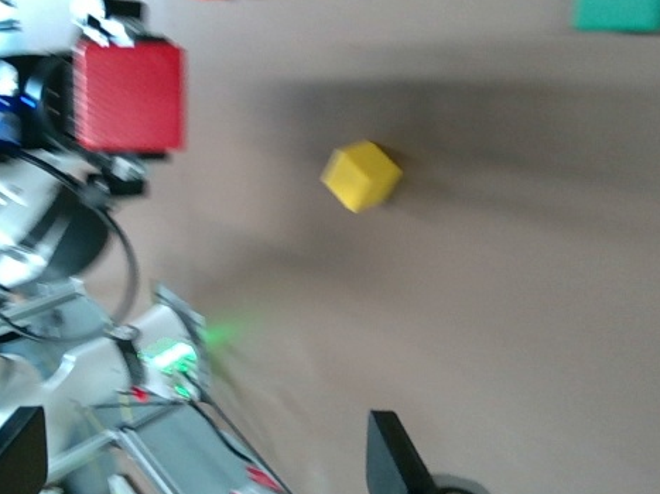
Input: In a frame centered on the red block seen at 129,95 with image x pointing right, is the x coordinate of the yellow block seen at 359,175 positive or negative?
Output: Positive.
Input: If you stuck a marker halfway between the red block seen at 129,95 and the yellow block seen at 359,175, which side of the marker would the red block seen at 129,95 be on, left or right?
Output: Left.
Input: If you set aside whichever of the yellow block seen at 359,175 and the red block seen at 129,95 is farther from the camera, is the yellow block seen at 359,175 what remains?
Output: No.
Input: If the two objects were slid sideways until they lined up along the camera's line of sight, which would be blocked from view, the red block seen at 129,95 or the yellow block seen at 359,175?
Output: The yellow block.
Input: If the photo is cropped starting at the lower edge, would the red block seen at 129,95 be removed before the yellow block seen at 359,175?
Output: No.
